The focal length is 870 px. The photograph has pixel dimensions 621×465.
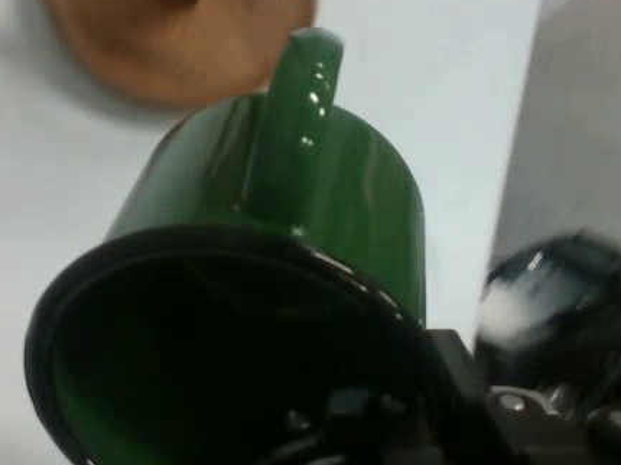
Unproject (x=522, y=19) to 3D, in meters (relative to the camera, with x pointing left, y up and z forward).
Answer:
(-0.124, 0.125, 0.518)

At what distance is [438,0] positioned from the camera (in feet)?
1.67

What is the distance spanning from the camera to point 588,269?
3.063 feet

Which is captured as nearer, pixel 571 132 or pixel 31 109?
pixel 31 109

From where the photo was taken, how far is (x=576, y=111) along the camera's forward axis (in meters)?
1.18

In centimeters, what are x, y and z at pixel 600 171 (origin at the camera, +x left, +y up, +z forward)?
(-37.6, 8.0, 115.8)

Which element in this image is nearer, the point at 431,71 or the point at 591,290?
the point at 431,71

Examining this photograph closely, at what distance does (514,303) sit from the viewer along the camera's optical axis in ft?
3.06

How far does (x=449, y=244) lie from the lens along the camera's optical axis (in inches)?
18.45

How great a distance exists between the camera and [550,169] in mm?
1145

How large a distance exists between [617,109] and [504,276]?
389 millimetres

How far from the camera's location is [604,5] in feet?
4.04

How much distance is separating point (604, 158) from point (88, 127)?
87.6cm

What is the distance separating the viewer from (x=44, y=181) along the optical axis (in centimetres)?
43.3

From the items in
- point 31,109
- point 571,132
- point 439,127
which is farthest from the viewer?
point 571,132

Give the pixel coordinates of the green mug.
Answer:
[262,299]

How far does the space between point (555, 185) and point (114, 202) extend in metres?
0.82

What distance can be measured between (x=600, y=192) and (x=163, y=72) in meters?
0.83
